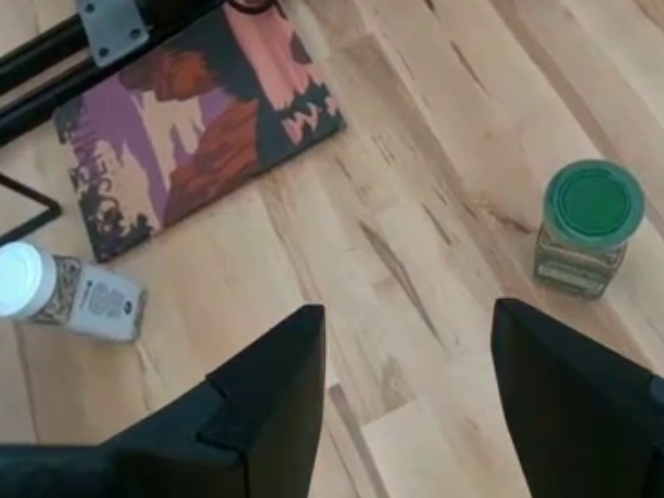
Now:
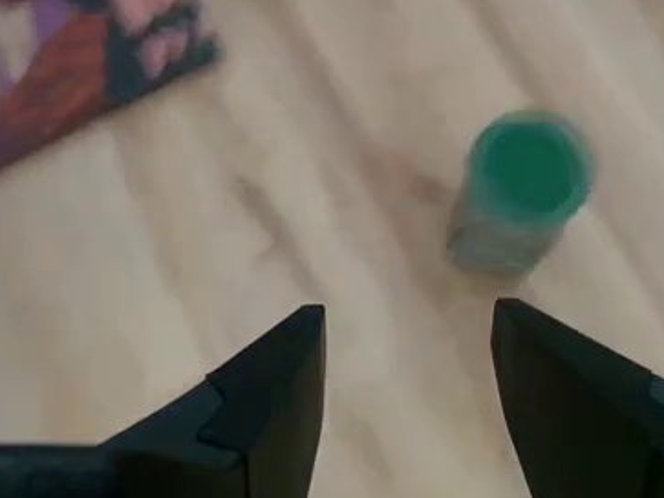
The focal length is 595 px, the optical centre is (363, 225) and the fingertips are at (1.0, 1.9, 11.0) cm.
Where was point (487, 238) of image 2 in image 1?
[565, 264]
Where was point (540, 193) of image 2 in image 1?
[601, 221]
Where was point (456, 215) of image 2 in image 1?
[539, 245]
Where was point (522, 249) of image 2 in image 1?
[595, 272]
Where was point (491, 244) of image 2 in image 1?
[569, 269]
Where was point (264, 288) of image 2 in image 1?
[384, 310]
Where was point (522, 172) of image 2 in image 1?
[586, 206]
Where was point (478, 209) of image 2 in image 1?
[555, 240]
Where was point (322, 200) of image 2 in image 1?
[428, 238]
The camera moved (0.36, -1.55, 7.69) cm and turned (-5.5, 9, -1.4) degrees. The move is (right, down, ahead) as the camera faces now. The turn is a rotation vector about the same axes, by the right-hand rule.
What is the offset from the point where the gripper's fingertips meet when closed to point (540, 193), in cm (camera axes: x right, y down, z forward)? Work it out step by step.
Same point in image 1: (601, 221)
Lens distortion: small
Without the rotation = (601, 221) rotated by (5.5, -9, 1.4) degrees = (500, 170)
Parallax in x = 500 - 540 = -40 px
Pixels from centre = 500 - 363 = 137 px
Depth = (focal length * move right - pixels from centre * move ahead) / parallax = (595 * 0.36 - 137 * 7.69) / (-40) = (214.2 - 1053.53) / (-40) = -839.33 / (-40) = 21.0 cm
Right of the camera = (x - centre x) * depth / focal length = (540 - 363) * 21.0 / 595 = 6.2 cm
Down from the camera = (y - centre y) * depth / focal length = (193 - 225) * 21.0 / 595 = -1.1 cm
Offset = (right, down, depth) - fingertips = (6.2, -1.1, 21.0) - (1.0, 1.9, 11.0) = (5.2, -3.0, 10.0) cm
If I closed now, would that point be between the fingertips? no
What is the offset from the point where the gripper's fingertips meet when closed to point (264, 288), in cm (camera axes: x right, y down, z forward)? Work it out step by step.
Same point in image 1: (384, 310)
Lens distortion: small
Without the rotation = (384, 310) rotated by (5.5, -9, 1.4) degrees = (289, 252)
Parallax in y = 252 - 288 = -36 px
Pixels from centre = 252 - 225 = 27 px
Depth = (focal length * move down - pixels from centre * move ahead) / parallax = (595 * (-1.55) - 27 * 7.69) / (-36) = (-922.25 - 207.63) / (-36) = -1129.88 / (-36) = 31.4 cm
Right of the camera = (x - centre x) * depth / focal length = (264 - 363) * 31.4 / 595 = -5.2 cm
Down from the camera = (y - centre y) * depth / focal length = (288 - 225) * 31.4 / 595 = 3.3 cm
Offset = (right, down, depth) - fingertips = (-5.2, 3.3, 31.4) - (1.0, 1.9, 11.0) = (-6.2, 1.4, 20.4) cm
If I closed now, would that point be between the fingertips? no
